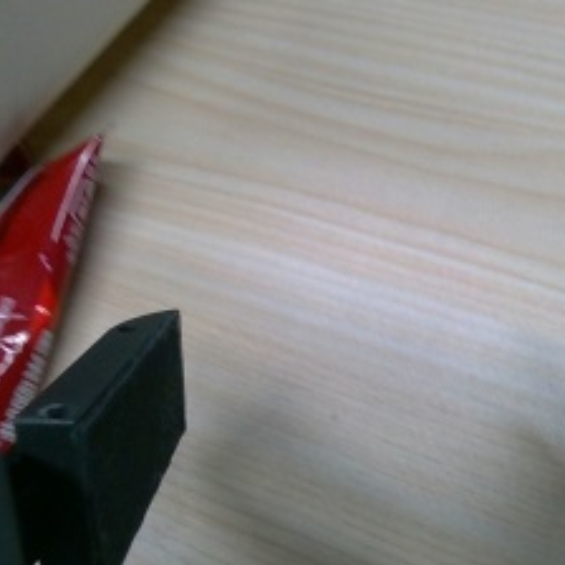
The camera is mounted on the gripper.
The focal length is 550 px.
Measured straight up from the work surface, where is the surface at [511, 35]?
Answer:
0.0 centimeters
